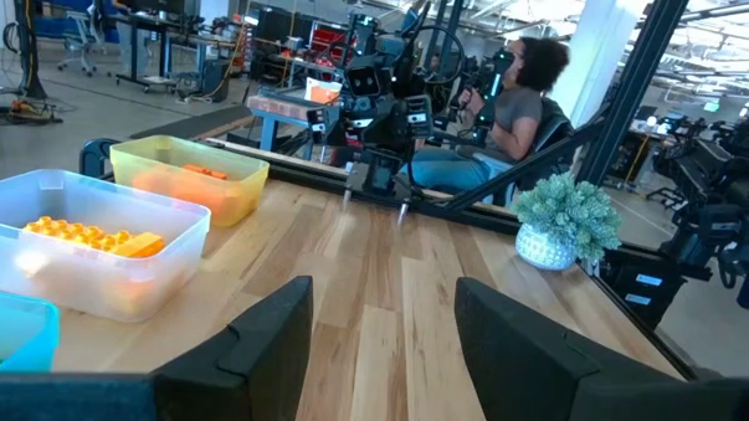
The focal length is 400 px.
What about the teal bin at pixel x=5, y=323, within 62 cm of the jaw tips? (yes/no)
Yes

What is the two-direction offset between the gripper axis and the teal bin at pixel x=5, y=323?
Left 22.2 cm / down 8.2 cm

